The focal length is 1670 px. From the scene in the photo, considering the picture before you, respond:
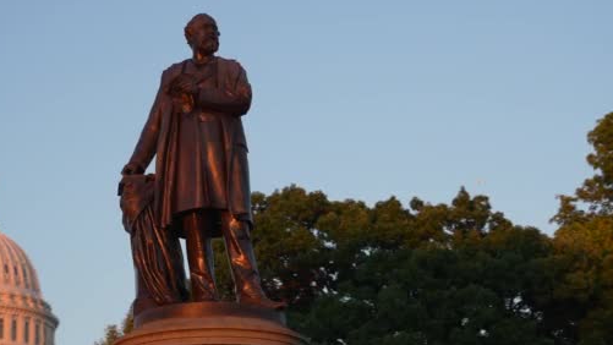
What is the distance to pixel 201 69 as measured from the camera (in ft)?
49.8

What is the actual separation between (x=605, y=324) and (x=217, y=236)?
974 inches

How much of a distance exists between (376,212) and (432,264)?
402cm

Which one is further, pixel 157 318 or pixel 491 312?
pixel 491 312

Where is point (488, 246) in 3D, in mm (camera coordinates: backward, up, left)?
(-40162, -1778, -4379)

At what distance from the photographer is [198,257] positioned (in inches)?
587

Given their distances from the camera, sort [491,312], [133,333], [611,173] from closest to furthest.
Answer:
[133,333], [491,312], [611,173]

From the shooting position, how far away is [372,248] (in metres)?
41.1

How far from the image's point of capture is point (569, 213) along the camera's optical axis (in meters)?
46.3

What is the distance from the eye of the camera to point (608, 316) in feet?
126

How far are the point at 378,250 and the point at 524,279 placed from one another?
3787 millimetres

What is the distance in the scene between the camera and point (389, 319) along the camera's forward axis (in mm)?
37235

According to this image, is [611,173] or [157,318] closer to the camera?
[157,318]

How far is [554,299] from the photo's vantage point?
1532 inches

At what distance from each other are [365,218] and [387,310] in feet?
13.9

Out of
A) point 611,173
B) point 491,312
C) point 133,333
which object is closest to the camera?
point 133,333

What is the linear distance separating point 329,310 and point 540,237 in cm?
580

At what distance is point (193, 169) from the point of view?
14.8m

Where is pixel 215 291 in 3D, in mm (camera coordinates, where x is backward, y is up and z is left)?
(-14904, -1064, 808)

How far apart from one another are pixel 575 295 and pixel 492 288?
1934mm

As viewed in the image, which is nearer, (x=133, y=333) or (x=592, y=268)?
(x=133, y=333)

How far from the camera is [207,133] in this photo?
14898 millimetres

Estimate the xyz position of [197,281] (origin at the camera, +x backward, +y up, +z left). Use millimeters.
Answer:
(-14872, -975, 969)
